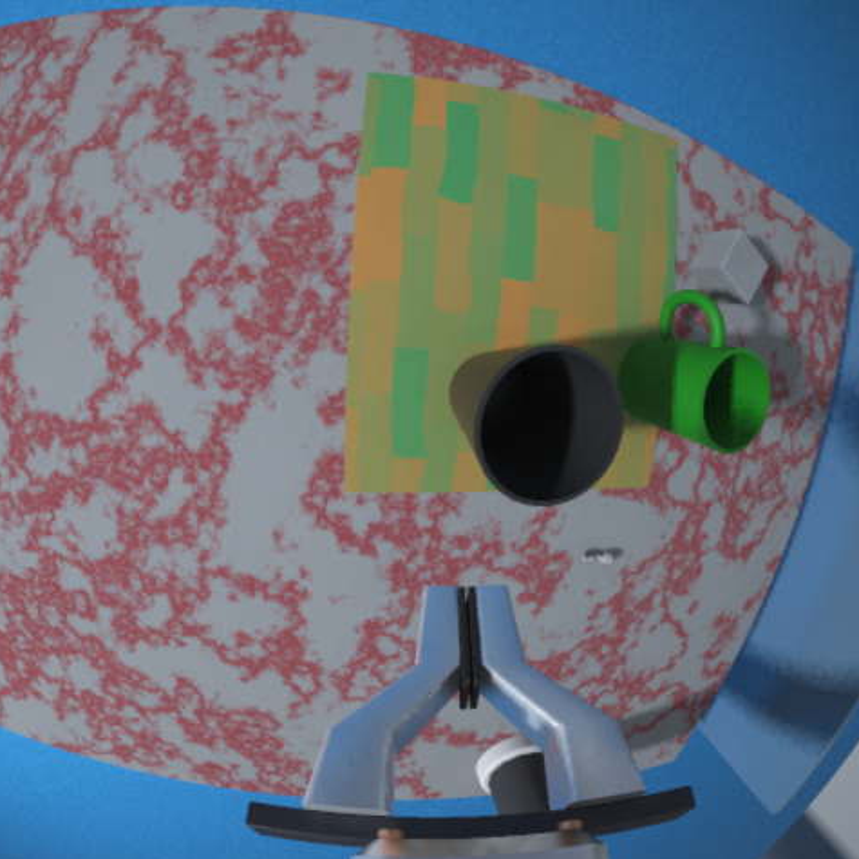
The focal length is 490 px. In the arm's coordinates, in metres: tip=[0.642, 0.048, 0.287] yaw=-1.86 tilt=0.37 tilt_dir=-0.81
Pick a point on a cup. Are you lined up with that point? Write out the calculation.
Cup: at (539, 420)
Going straight down, the gripper lands at: (388, 432)
Offset right in the image ≈ 0.095 m
Offset up in the image ≈ 0.011 m
Image right, in the arm's axes = (cos(yaw), sin(yaw)) = (cos(-1.86), sin(-1.86)) = (-0.285, -0.958)
Image up, in the arm's axes = (-sin(yaw), cos(yaw)) = (0.958, -0.285)
Move = offset right × image right + offset up × image up = 0.095 × (-0.285, -0.958) + 0.011 × (0.958, -0.285) = (-0.017, -0.094) m
Goal = tip + move = (0.642, 0.048) + (-0.017, -0.094) = (0.625, -0.046) m
Length of the move = √((-0.017)² + (-0.094)²) = 0.096 m
Lined up (within 0.02 m)? 0.096 ≥ 0.02, so no
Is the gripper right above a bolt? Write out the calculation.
Bolt: at (601, 557)
Going straight down, the gripper lands at: (388, 432)
Offset right in the image ≈ 0.172 m
Offset up in the image ≈ -0.114 m
Image right, in the arm's axes = (cos(yaw), sin(yaw)) = (cos(-1.86), sin(-1.86)) = (-0.285, -0.958)
Image up, in the arm's axes = (-sin(yaw), cos(yaw)) = (0.958, -0.285)
Move = offset right × image right + offset up × image up = 0.172 × (-0.285, -0.958) + (-0.114) × (0.958, -0.285) = (-0.158, -0.132) m
Goal = tip + move = (0.642, 0.048) + (-0.158, -0.132) = (0.484, -0.084) m
Length of the move = √((-0.158)² + (-0.132)²) = 0.206 m
Lined up (within 0.02 m)? 0.206 ≥ 0.02, so no
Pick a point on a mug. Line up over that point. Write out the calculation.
Mug: at (682, 375)
Going straight down, the gripper lands at: (388, 432)
Offset right in the image ≈ 0.176 m
Offset up in the image ≈ 0.047 m
Image right, in the arm's axes = (cos(yaw), sin(yaw)) = (cos(-1.86), sin(-1.86)) = (-0.285, -0.958)
Image up, in the arm's axes = (-sin(yaw), cos(yaw)) = (0.958, -0.285)
Move = offset right × image right + offset up × image up = 0.176 × (-0.285, -0.958) + 0.047 × (0.958, -0.285) = (-0.005, -0.182) m
Goal = tip + move = (0.642, 0.048) + (-0.005, -0.182) = (0.637, -0.134) m
Length of the move = √((-0.005)² + (-0.182)²) = 0.182 m
Already lined up (within 0.02 m)? 0.182 ≥ 0.02, so no
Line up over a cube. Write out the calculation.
Cube: at (727, 266)
Going straight down, the gripper lands at: (388, 432)
Offset right in the image ≈ 0.246 m
Offset up in the image ≈ 0.126 m
Image right, in the arm's axes = (cos(yaw), sin(yaw)) = (cos(-1.86), sin(-1.86)) = (-0.285, -0.958)
Image up, in the arm's axes = (-sin(yaw), cos(yaw)) = (0.958, -0.285)
Move = offset right × image right + offset up × image up = 0.246 × (-0.285, -0.958) + 0.126 × (0.958, -0.285) = (0.051, -0.272) m
Goal = tip + move = (0.642, 0.048) + (0.051, -0.272) = (0.693, -0.224) m
Length of the move = √(0.051² + (-0.272)²) = 0.277 m
Already lined up (within 0.02 m)? 0.277 ≥ 0.02, so no
